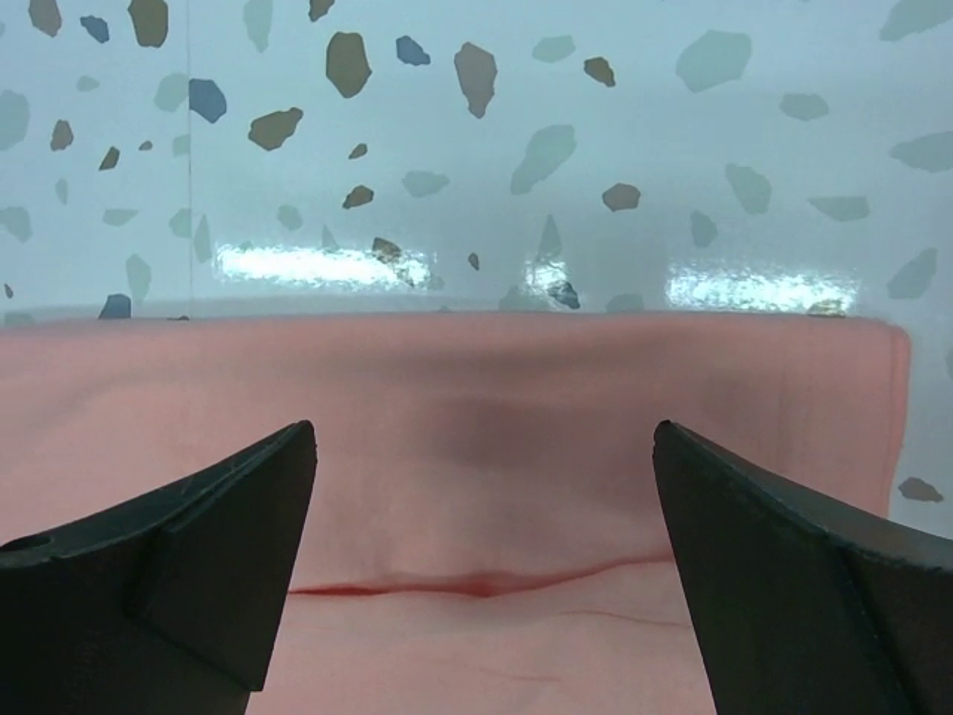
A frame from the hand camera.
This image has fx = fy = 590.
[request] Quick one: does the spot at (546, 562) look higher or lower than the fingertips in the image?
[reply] lower
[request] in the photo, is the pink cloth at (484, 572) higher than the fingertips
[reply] no
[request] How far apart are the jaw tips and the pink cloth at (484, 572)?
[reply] roughly 6.5 centimetres
